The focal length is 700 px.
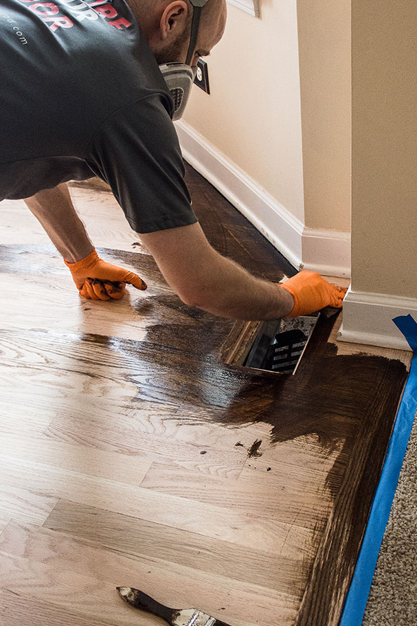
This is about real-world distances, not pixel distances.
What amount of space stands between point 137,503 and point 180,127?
5.36 feet

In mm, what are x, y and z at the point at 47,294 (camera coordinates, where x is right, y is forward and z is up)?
(-489, 2109, 56)

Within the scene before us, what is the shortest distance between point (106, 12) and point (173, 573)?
1.10 meters

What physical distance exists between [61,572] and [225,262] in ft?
2.30

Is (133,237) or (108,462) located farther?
(133,237)

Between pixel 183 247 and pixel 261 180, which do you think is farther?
pixel 261 180

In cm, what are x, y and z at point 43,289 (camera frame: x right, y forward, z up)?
(-50, 213, 7)

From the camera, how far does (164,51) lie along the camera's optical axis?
1483mm

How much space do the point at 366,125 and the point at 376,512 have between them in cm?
78

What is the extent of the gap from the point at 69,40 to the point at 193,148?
1360 millimetres

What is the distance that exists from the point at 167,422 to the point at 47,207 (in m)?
0.73

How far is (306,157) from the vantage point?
1845 millimetres

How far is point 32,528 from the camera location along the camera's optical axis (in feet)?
4.74

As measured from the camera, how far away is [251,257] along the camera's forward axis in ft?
7.07

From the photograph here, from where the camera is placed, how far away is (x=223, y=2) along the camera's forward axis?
4.86 ft

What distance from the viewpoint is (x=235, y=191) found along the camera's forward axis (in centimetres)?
237

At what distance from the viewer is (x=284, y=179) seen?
79.6 inches

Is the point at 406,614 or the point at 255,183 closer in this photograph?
the point at 406,614

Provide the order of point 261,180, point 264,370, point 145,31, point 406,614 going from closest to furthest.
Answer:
1. point 406,614
2. point 145,31
3. point 264,370
4. point 261,180

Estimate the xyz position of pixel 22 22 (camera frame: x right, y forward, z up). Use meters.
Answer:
(-0.35, 1.31, 0.55)

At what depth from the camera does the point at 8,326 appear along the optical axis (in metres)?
1.99

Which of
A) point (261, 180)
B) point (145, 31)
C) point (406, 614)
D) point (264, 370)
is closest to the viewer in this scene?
point (406, 614)

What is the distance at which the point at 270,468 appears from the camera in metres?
1.50
